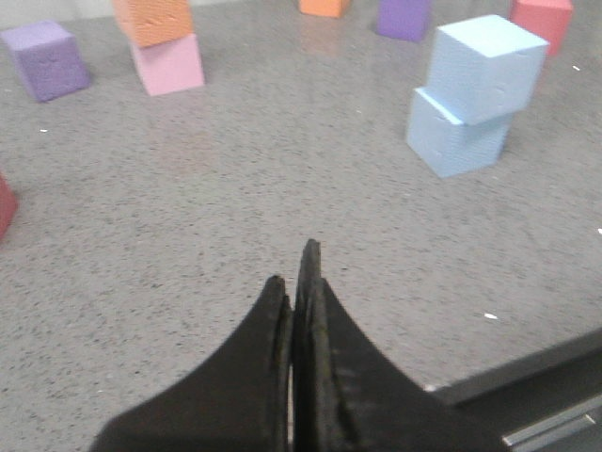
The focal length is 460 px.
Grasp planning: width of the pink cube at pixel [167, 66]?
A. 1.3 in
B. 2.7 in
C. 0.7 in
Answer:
B
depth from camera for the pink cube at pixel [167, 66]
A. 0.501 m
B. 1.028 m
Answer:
A
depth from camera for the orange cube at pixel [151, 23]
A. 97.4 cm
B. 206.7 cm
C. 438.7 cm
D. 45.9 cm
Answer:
D
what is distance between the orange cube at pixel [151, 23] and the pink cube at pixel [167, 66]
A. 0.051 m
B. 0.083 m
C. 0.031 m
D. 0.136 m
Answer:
A
